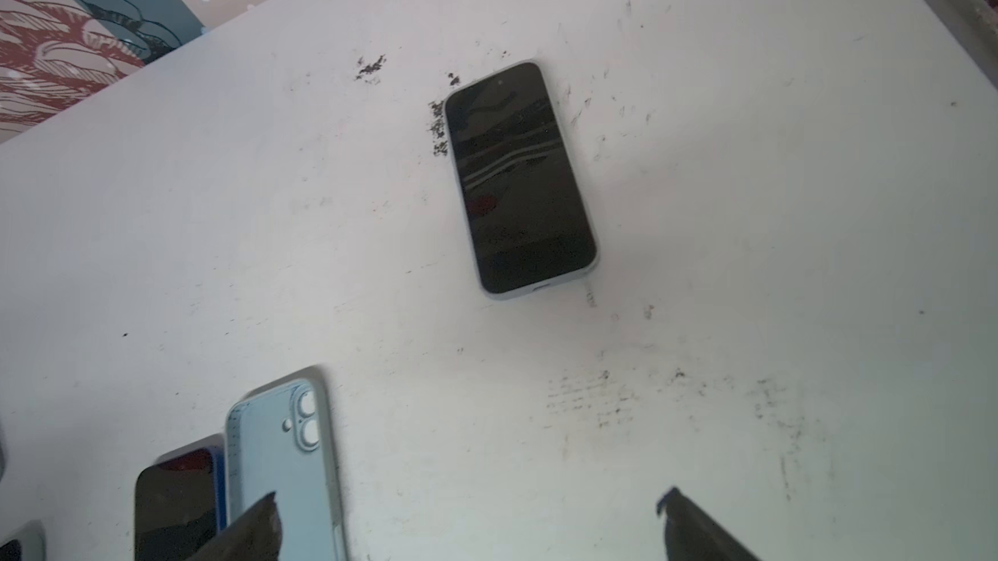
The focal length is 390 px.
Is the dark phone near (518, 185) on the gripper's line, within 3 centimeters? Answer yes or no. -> no
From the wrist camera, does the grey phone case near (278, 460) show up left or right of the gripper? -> left
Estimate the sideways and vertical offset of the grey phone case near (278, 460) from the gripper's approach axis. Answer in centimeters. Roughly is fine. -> 13 centimeters to the left, then 11 centimeters down
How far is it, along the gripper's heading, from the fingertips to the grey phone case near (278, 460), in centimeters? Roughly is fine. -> 12 centimeters
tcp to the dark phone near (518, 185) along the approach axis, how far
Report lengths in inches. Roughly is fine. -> 7 inches
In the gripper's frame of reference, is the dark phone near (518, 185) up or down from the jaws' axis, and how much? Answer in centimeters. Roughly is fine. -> 4 centimeters up
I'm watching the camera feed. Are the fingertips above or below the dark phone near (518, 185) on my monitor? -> below
